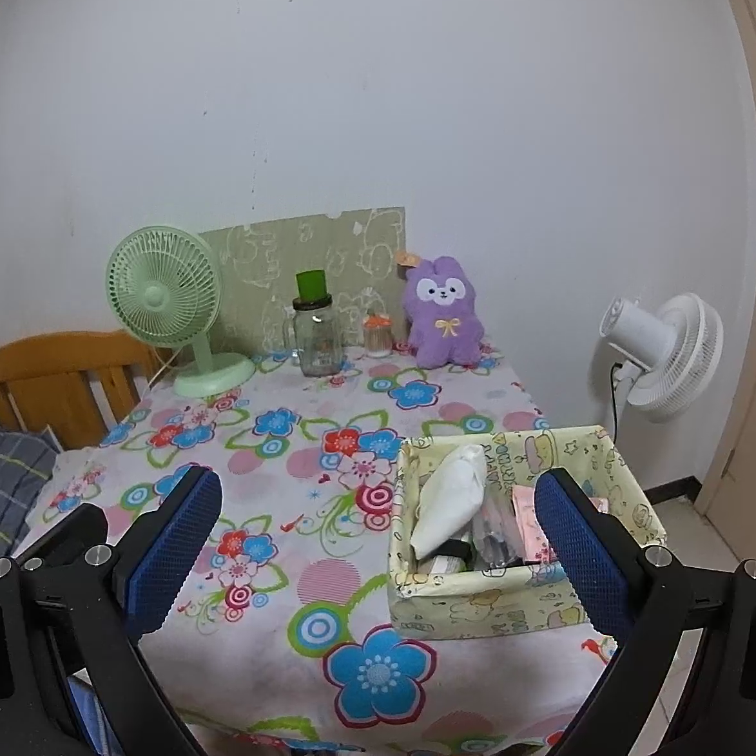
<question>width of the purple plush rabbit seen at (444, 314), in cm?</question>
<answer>12.5 cm</answer>
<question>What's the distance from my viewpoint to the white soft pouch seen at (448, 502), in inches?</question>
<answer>10.8 in</answer>
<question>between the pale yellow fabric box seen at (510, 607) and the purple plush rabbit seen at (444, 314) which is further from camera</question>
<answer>the purple plush rabbit</answer>
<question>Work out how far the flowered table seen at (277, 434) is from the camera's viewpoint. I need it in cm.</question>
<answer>55.6 cm</answer>
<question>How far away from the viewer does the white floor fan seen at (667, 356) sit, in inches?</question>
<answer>25.5 in</answer>
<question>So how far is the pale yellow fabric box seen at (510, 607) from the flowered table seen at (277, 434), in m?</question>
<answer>0.414 m</answer>
